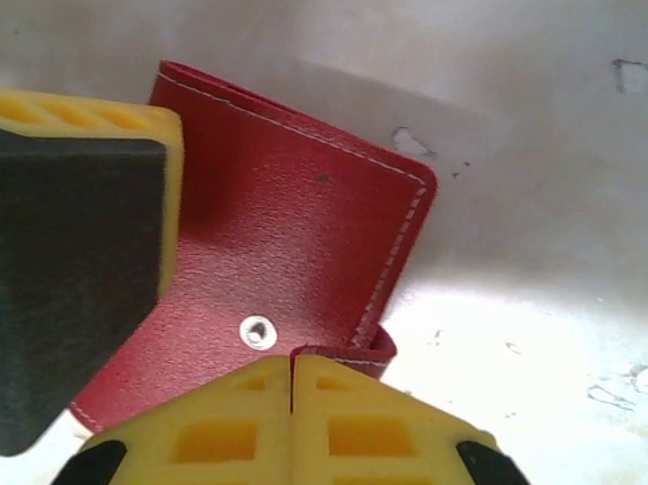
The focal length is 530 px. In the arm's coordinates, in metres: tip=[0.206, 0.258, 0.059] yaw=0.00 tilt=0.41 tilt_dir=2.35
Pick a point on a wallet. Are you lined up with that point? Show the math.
Wallet: at (303, 215)
Going straight down, the gripper lands at: (340, 297)
Gap right in the picture ≈ -0.009 m
Gap up in the picture ≈ 0.020 m
Picture right, in the arm's axes = (cos(yaw), sin(yaw)) = (cos(0.00), sin(0.00)) = (1.000, 0.000)
Picture up, in the arm's axes = (-sin(yaw), cos(yaw)) = (0.000, 1.000)
Move = gap right * picture right + gap up * picture up = -0.009 * (1.000, 0.000) + 0.020 * (0.000, 1.000) = (-0.009, 0.020) m
Target = tip + move = (0.206, 0.258) + (-0.009, 0.020) = (0.197, 0.278) m
Distance to move = sqrt((-0.009)^2 + 0.020^2) = 0.022 m
Lined up (within 0.02 m)? 0.022 >= 0.02, so no
